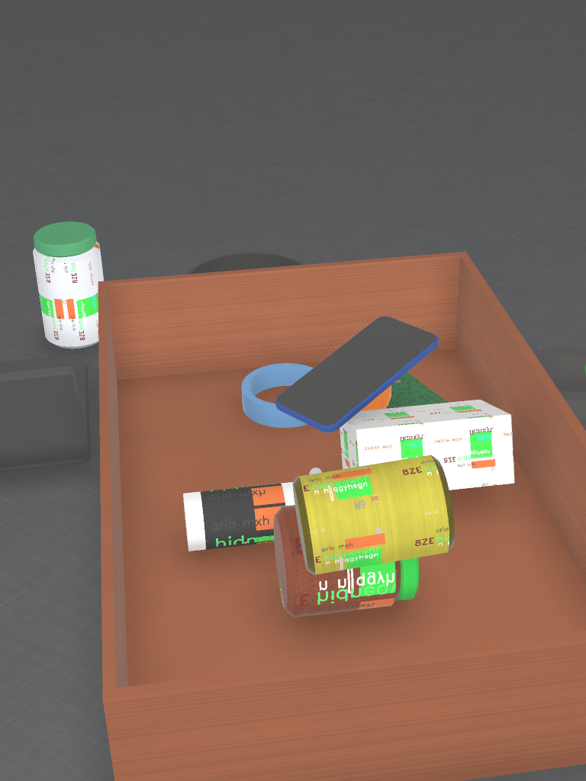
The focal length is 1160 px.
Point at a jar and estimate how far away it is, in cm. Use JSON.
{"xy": [69, 283], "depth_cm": 130.0}
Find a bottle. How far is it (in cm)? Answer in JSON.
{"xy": [234, 515], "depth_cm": 99.8}
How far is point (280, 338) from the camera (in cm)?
128.5
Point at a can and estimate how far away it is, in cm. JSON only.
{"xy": [374, 514], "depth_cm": 83.4}
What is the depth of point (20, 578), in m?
1.00
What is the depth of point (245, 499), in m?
1.00
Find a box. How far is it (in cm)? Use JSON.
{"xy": [438, 433], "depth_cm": 102.1}
